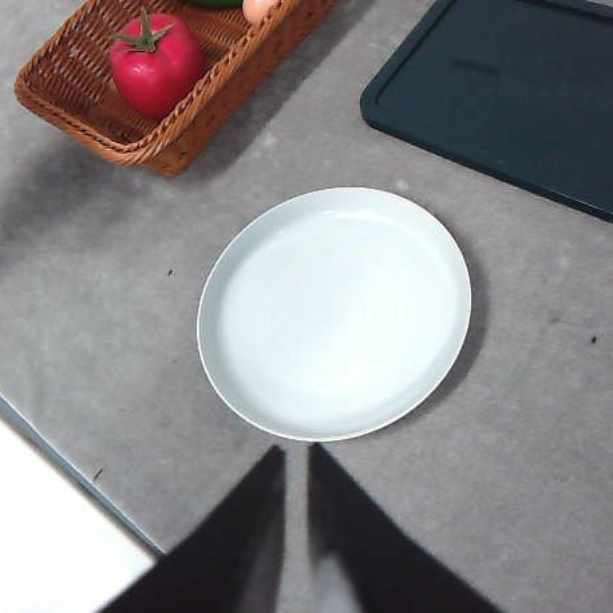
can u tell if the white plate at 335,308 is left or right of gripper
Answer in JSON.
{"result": "right"}
